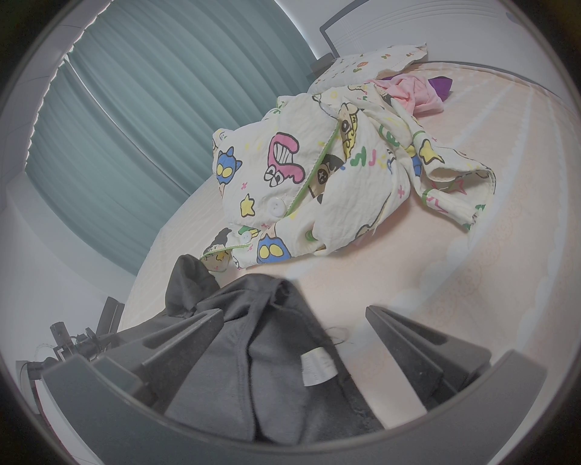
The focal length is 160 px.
- the spot at (282, 297) vs the spot at (335, 340) closest: the spot at (335, 340)
- depth of the spot at (286, 120): 10 centimetres
- camera range to the spot at (283, 264): 16 centimetres
- nearer of the spot at (155, 180) and the spot at (408, 272): the spot at (408, 272)
